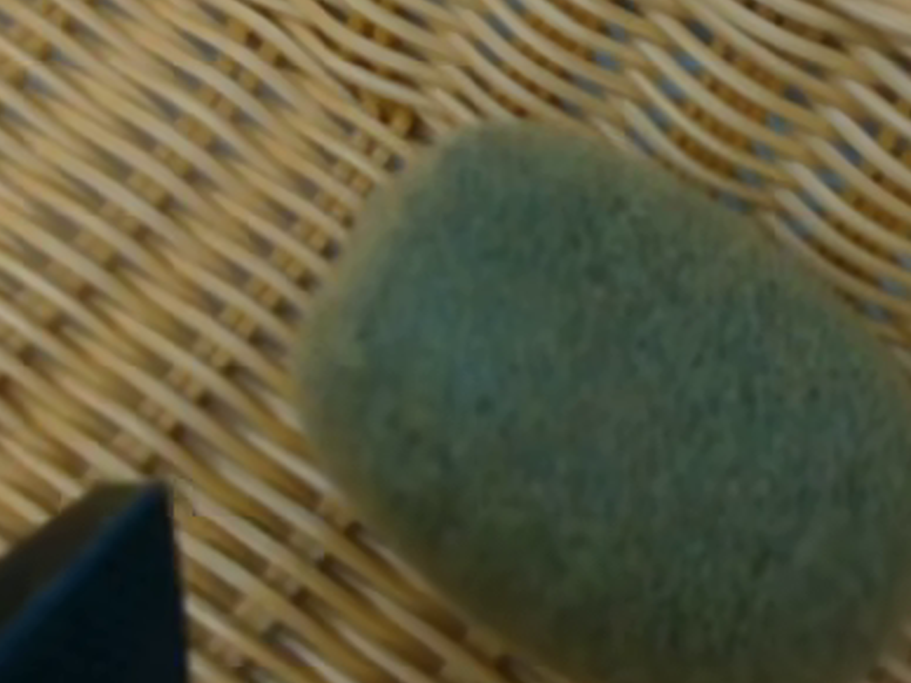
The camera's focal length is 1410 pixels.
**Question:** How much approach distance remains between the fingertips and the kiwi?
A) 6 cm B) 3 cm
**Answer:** B)

